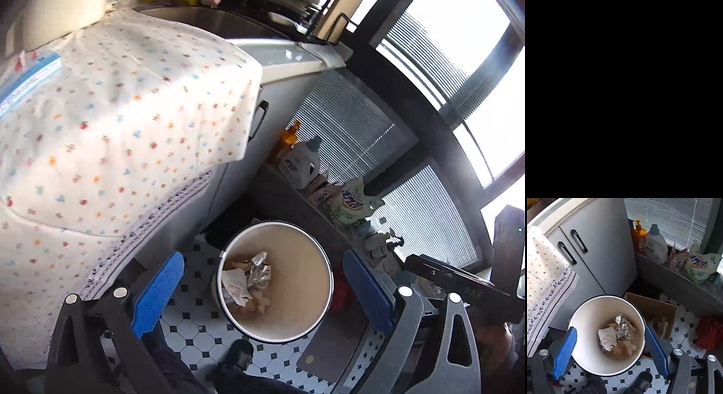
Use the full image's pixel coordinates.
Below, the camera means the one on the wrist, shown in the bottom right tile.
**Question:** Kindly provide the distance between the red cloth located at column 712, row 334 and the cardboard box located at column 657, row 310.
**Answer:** Roughly 46.5cm.

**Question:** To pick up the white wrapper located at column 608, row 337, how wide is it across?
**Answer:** Roughly 6.9cm.

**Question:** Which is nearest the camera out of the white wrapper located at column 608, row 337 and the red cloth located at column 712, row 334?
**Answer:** The white wrapper.

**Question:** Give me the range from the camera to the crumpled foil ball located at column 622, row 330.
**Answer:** Roughly 52.2cm.

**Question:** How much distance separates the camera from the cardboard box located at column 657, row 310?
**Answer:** Roughly 67.7cm.

